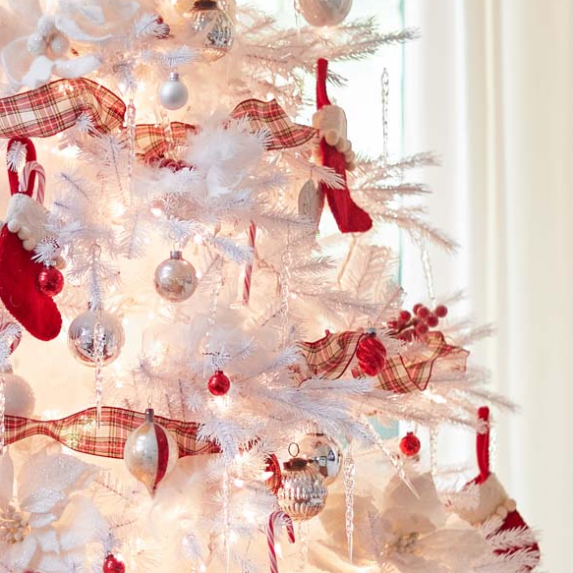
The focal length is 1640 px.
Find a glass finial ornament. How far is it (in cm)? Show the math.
Pixel: (149, 451)
Opposite edges: (149, 409), (152, 494)
Size in the image = sqrt((152 - 149)**2 + (494 - 409)**2) = 85 px
Real size ~ 9.4 cm
Depth = focal length * real size / size in the image = 1640 * 9.4 / 85 = 181.4 cm
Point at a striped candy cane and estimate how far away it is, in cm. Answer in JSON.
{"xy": [272, 551], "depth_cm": 188.3}
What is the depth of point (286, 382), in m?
1.854
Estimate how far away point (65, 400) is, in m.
1.962
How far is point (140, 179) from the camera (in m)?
1.811
